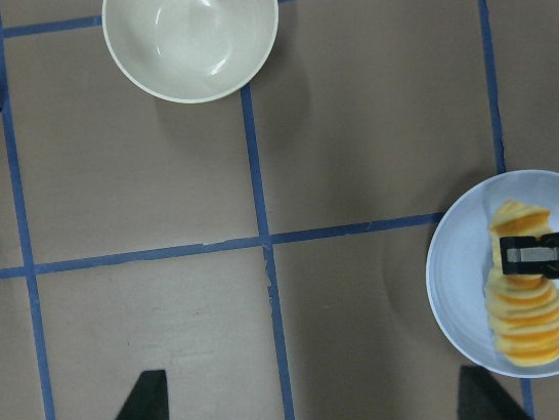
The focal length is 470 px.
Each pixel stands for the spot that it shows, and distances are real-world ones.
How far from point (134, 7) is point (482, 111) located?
34.8 centimetres

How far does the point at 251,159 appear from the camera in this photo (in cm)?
47.5

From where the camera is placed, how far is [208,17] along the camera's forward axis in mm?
461

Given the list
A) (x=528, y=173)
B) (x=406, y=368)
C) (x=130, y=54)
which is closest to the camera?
(x=130, y=54)

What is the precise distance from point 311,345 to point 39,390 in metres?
0.28

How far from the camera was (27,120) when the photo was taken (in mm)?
472

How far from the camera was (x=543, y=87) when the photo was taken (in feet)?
1.56

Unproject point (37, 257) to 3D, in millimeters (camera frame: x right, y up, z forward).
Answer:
(-245, -48, 476)

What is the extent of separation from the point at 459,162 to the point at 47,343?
454 millimetres

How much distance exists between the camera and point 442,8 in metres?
0.47

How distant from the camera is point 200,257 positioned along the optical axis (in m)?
0.48

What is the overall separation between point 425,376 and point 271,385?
156 millimetres

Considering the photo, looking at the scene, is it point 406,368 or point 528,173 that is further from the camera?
point 406,368

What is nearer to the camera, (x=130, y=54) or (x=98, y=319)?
(x=130, y=54)

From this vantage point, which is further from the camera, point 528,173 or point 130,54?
point 528,173

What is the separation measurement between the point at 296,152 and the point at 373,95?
0.311ft

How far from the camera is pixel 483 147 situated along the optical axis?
1.564ft

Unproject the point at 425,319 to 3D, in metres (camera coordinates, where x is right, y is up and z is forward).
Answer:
(0.147, -0.110, 0.482)

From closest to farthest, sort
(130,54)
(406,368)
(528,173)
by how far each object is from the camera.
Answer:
1. (130,54)
2. (528,173)
3. (406,368)

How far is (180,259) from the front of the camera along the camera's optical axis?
0.48 meters

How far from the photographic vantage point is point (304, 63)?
1.551 ft

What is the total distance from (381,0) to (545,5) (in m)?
0.16

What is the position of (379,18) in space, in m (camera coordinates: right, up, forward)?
(0.099, 0.190, 0.472)
